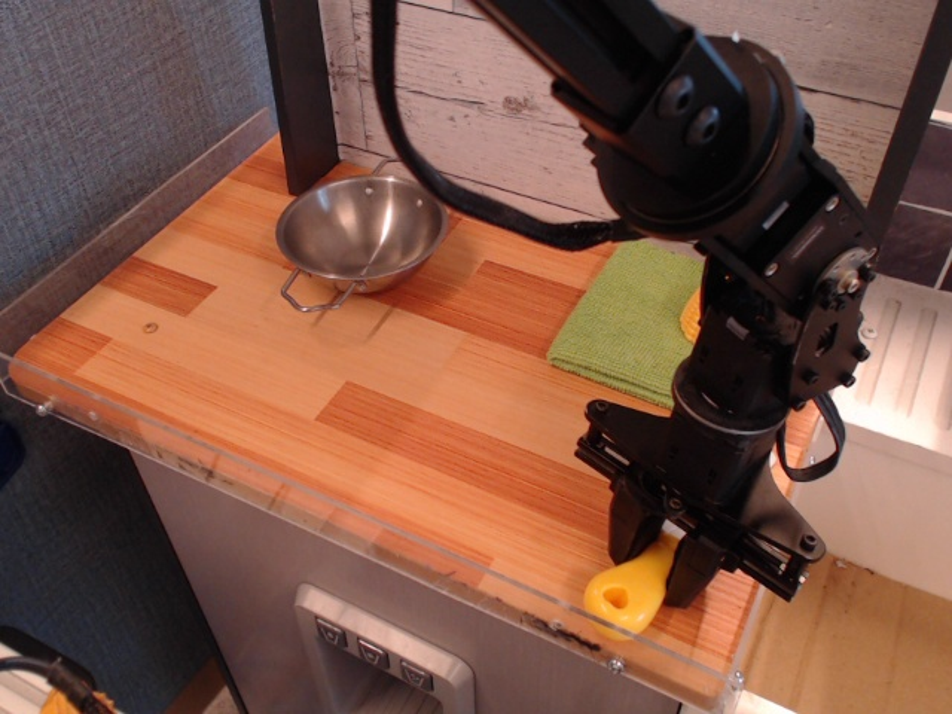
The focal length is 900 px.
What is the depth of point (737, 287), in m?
0.309
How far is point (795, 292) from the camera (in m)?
0.252
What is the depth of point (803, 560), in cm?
32.0
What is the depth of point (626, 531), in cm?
36.8
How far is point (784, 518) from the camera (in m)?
0.332
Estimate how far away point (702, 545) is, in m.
0.341
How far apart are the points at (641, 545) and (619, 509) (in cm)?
3.5
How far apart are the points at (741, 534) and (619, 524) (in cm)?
5.1
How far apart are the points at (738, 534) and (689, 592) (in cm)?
3.7
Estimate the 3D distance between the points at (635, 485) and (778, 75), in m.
0.191
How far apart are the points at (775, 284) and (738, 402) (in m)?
0.062
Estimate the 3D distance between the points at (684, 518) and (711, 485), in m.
0.033
